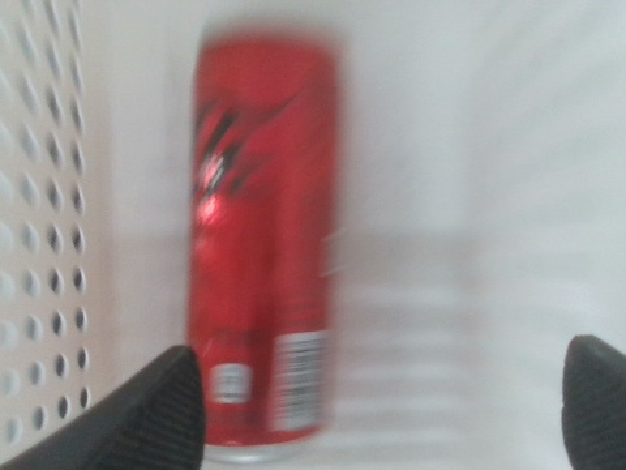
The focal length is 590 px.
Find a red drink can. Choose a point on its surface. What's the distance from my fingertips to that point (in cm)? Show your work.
Where the fingertips would meet: pixel (386, 380), depth: about 11.9 cm
Red drink can: pixel (264, 248), depth: about 19.4 cm
Ahead = object depth - fingertip depth = 19.4 - 11.9 = 7.5 cm
Right of the fingertips: about -3.8 cm
Down from the fingertips: about -2.5 cm
Total distance = sqrt(ahead^2 + right^2 + down^2) = sqrt(7.5^2 + (-3.8)^2 + (-2.5)^2) = 8.8 cm
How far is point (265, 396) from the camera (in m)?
0.195
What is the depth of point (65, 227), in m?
0.216
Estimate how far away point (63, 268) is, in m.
0.213
